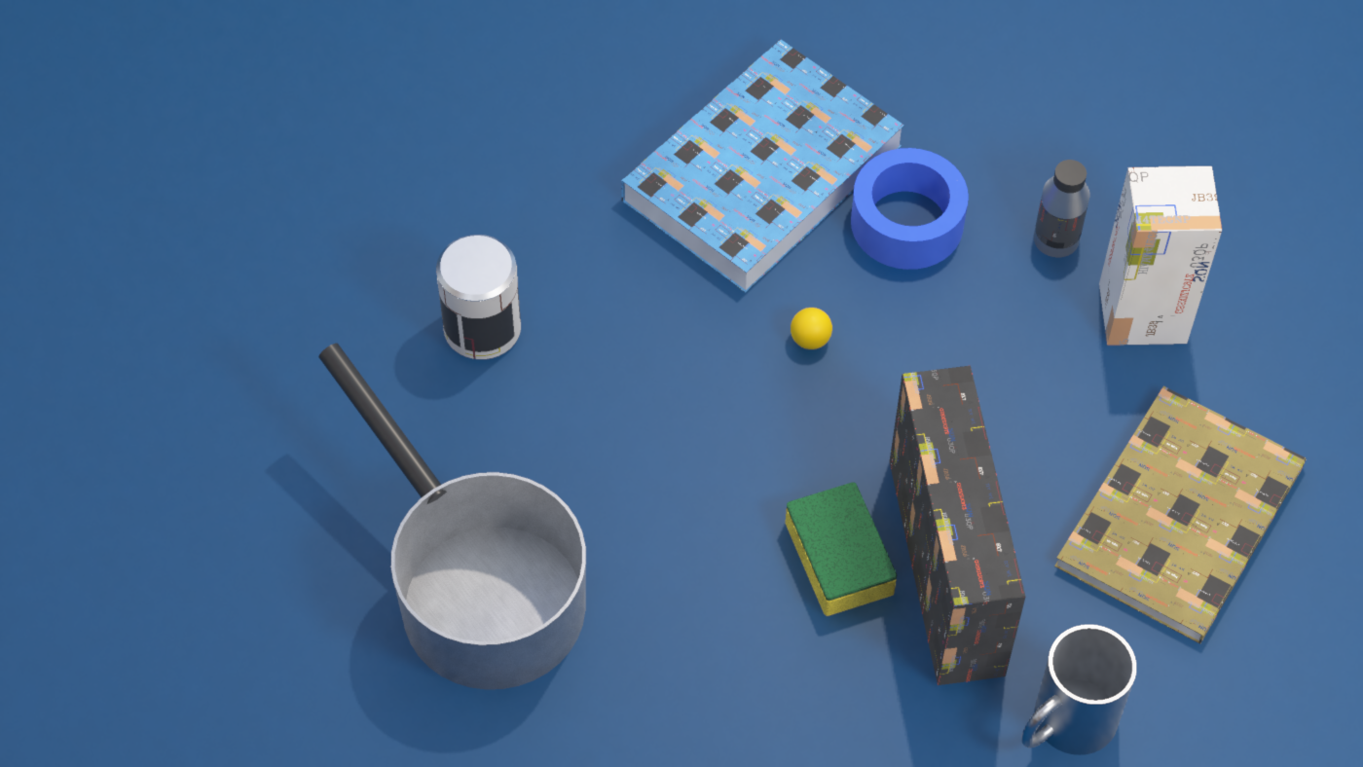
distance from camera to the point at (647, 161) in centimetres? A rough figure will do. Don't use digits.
Two hundred sixty-six centimetres
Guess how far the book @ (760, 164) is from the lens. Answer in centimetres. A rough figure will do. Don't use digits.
Two hundred sixty-six centimetres
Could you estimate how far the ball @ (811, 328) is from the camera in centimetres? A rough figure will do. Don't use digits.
Two hundred fifty-six centimetres
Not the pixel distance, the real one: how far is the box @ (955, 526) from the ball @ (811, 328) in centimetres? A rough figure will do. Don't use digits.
Thirty-two centimetres
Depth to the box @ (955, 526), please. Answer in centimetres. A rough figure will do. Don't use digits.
Two hundred thirty-one centimetres
